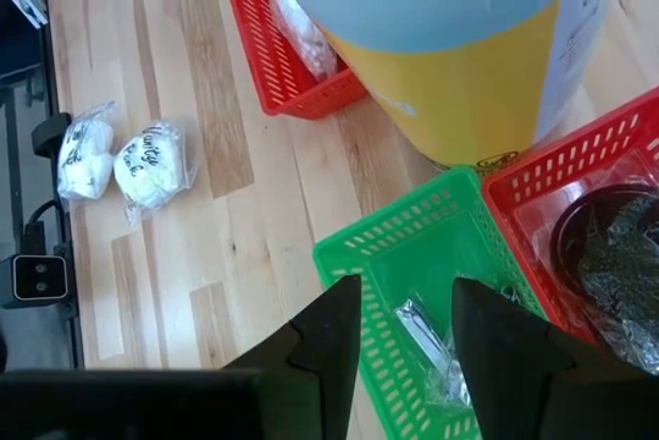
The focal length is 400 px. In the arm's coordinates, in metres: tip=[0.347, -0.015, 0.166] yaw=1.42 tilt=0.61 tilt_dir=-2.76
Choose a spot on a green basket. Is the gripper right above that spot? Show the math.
Green basket: at (404, 264)
Spot straight below the gripper: (470, 287)
Offset right in the picture ≈ -0.046 m
Offset up in the picture ≈ 0.016 m
Picture right, in the arm's axes = (cos(yaw), sin(yaw)) = (cos(1.42), sin(1.42)) = (0.150, 0.989)
Picture up, in the arm's axes = (-sin(yaw), cos(yaw)) = (-0.989, 0.150)
Move = offset right × picture right + offset up × picture up = -0.046 × (0.150, 0.989) + 0.016 × (-0.989, 0.150) = (-0.023, -0.043) m
Goal = tip + move = (0.347, -0.015) + (-0.023, -0.043) = (0.324, -0.058) m
Length of the move = √((-0.023)² + (-0.043)²) = 0.049 m
Lined up (within 0.02 m)? 0.049 ≥ 0.02, so no
